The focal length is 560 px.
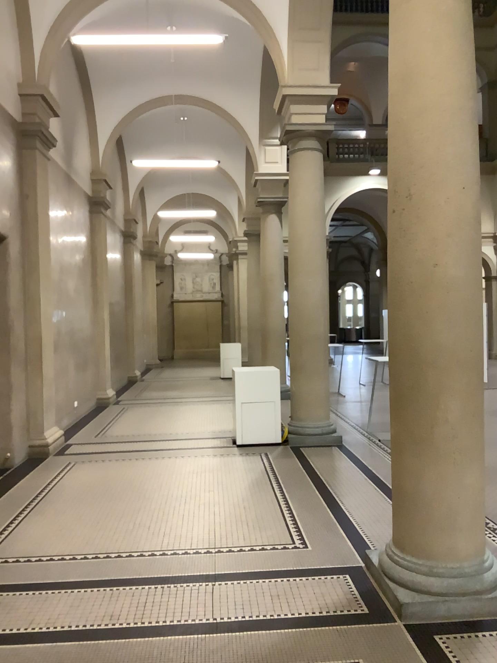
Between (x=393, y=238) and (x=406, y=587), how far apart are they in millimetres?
2001

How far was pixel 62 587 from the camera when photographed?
3.50m

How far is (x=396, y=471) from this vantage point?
10.8ft

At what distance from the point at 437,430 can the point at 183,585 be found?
72.3 inches

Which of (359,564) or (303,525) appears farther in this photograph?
(303,525)

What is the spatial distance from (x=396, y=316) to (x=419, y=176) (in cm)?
81

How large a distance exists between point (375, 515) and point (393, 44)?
3418mm

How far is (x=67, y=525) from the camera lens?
4543mm

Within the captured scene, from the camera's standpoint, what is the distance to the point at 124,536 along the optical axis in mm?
4305

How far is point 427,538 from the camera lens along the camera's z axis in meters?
3.20

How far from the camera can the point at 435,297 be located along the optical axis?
3.16m

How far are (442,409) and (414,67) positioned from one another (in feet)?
6.40

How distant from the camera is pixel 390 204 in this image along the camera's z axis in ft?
10.9

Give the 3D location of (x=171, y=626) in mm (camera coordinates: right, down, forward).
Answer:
(-416, 1641, 3012)

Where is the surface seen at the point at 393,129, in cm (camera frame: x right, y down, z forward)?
(87, -115, 329)

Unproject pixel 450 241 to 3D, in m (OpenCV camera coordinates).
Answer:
(1.15, -0.47, 3.14)

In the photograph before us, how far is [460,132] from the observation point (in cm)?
315

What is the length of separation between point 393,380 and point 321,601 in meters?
1.35

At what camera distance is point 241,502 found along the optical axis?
4.92 metres
